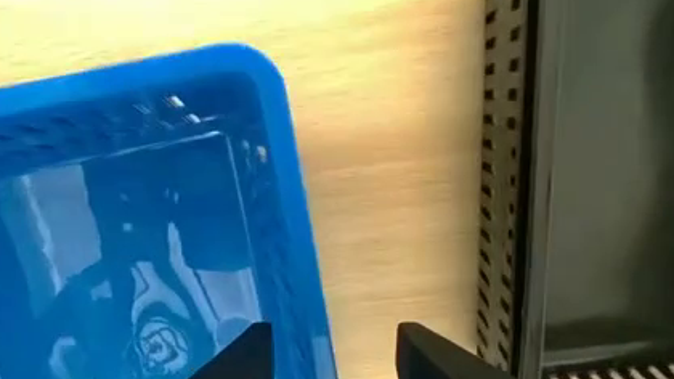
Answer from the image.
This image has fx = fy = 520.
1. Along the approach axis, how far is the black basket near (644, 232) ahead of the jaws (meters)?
0.075 m
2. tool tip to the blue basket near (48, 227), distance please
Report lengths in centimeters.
10.3 cm
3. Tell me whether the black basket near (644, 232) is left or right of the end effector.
Right
